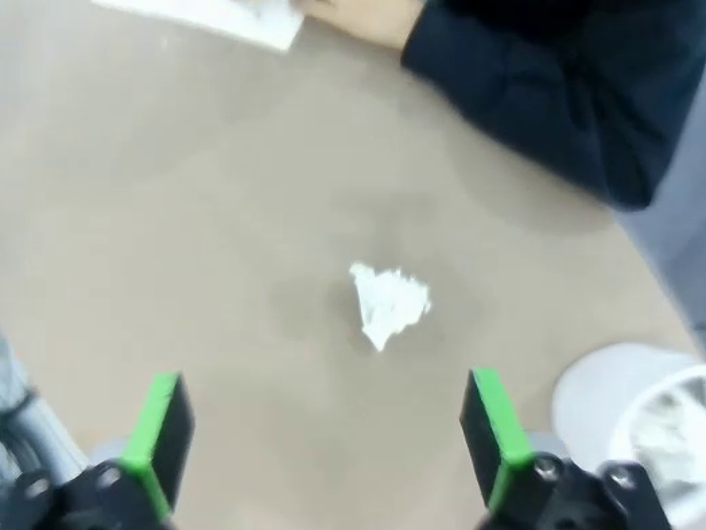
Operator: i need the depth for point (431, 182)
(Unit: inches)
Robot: ~17.5 inches.
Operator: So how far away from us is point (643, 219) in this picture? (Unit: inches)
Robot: ~52.2 inches.
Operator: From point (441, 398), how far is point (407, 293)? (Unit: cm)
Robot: ~10.4 centimeters.
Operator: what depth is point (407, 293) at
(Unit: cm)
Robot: ~44.2 centimeters.
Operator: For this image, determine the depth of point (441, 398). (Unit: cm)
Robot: ~44.1 centimeters.
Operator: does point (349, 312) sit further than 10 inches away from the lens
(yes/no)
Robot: Yes.
